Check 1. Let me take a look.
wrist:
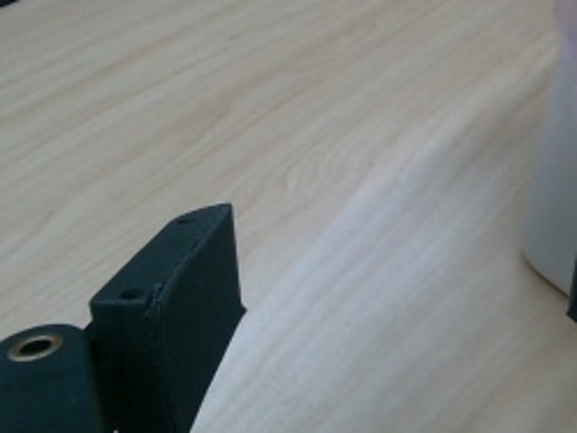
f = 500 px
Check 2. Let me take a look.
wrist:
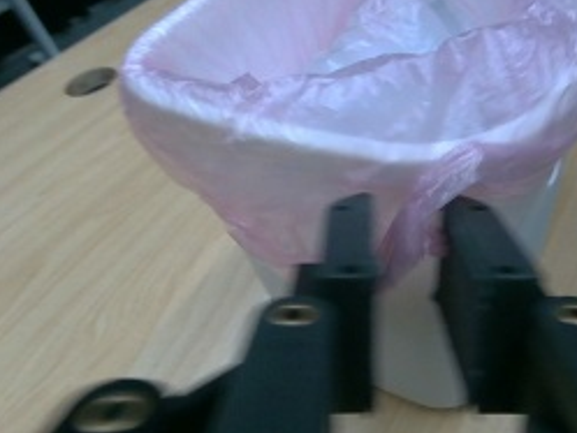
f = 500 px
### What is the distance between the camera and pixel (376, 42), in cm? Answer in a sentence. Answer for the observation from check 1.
The estimated depth of pixel (376, 42) from the camera is 33.2 cm.

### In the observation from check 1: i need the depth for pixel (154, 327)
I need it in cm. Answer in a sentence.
Seen from the camera, pixel (154, 327) lies at a depth of 7.5 cm.

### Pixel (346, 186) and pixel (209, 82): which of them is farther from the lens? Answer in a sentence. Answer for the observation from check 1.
When pixel (346, 186) and pixel (209, 82) are compared by camera distance, the farther is pixel (209, 82).

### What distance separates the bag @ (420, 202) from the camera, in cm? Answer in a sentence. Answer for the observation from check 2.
Along the camera's viewing axis, the bag @ (420, 202) is 9.1 cm out.

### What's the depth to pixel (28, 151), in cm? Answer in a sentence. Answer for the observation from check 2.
The range from the camera to pixel (28, 151) is 43.9 cm.

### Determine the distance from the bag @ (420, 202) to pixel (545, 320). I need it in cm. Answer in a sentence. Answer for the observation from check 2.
As the crow flies, the bag @ (420, 202) to pixel (545, 320) is 3.3 cm.

